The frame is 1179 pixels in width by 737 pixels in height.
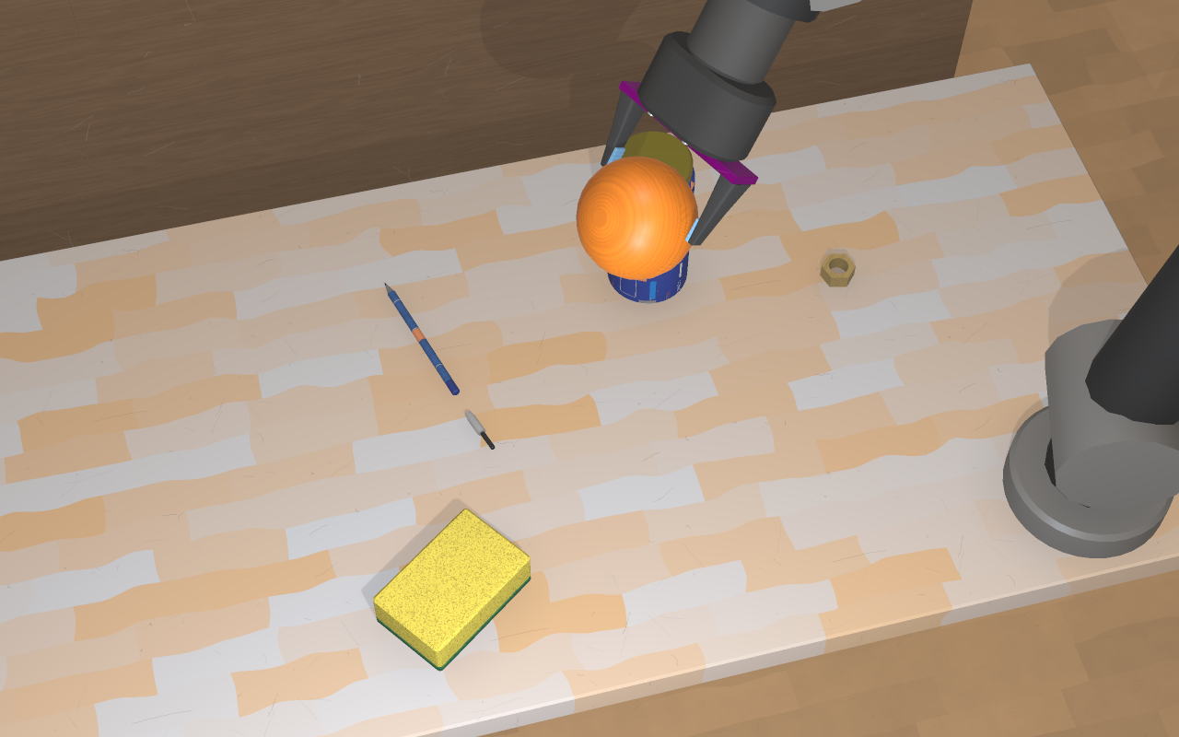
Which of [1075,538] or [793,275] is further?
[793,275]

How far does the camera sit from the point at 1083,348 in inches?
54.51

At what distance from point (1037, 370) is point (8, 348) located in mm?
865

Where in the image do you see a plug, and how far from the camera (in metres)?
(479, 428), 1.509 metres

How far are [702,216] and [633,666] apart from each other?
388 mm

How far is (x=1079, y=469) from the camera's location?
136.4 centimetres

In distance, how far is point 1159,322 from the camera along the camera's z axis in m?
1.269

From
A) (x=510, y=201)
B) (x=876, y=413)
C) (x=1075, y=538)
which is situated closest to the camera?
(x=1075, y=538)

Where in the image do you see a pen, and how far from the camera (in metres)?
(422, 341), 1.558 metres

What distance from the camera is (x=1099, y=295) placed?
5.244ft

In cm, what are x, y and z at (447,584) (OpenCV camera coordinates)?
(-10.7, 16.3, 139.7)

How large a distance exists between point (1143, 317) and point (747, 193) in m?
0.461

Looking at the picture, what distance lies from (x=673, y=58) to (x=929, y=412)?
486mm

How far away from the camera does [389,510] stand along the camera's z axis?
147.4 cm

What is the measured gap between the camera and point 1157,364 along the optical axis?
1288mm

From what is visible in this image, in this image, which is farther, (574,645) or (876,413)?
(876,413)

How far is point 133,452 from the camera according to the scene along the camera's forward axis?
1.502 meters

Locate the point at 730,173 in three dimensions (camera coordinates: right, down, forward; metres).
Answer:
(0.089, -0.122, 1.165)

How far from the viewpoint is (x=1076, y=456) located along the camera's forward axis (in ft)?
4.428
